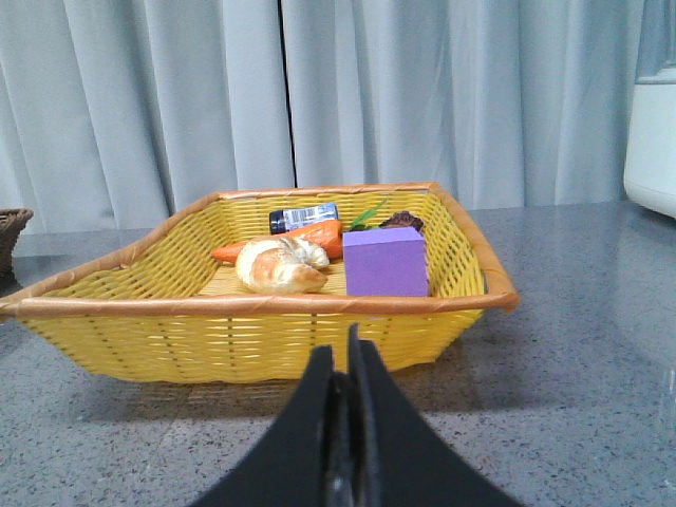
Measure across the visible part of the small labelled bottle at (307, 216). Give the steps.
Physical size ≈ 7.7 cm
Edge pixels: (270, 223), (337, 212)
Size in pixels = √((337 - 270)² + (223 - 212)²) = 68 px
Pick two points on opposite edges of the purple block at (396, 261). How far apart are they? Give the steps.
Physical size ≈ 5.9 cm
Edge pixels: (344, 261), (426, 261)
Size in pixels = 426 - 344 = 82 px
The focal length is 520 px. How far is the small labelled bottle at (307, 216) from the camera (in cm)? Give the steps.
Distance = focal length × physical size / size in pixels = 520 × 7.7 / 68 = 58.9 cm
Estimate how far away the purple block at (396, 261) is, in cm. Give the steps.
Distance = focal length × physical size / size in pixels = 520 × 5.9 / 82 = 37.4 cm
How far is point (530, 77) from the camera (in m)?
0.73
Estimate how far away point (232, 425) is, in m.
0.30
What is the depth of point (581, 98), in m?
0.72
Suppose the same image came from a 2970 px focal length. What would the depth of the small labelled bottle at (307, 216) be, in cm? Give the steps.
Distance = focal length × physical size / size in pixels = 2970 × 7.7 / 68 = 336.3 cm
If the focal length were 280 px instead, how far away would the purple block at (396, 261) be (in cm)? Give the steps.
Distance = focal length × physical size / size in pixels = 280 × 5.9 / 82 = 20.1 cm
